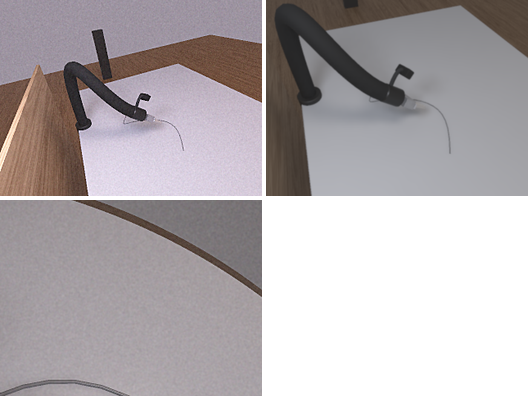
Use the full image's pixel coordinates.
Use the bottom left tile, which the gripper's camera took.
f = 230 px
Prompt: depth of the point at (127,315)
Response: In camera coordinates, the point at (127,315) has a depth of 301 mm.

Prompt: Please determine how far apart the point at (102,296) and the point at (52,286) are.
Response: distance from the point at (102,296) to the point at (52,286) is roughly 68 mm

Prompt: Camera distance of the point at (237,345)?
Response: The z-distance from the camera to the point at (237,345) is 396 mm.

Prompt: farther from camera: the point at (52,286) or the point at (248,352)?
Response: Of the two, the point at (52,286) and the point at (248,352), the farther is the point at (248,352).

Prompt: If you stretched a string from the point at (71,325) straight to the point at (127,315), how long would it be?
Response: The Euclidean distance from the point at (71,325) to the point at (127,315) measures 84 mm.

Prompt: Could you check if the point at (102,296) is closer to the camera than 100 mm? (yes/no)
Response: No.

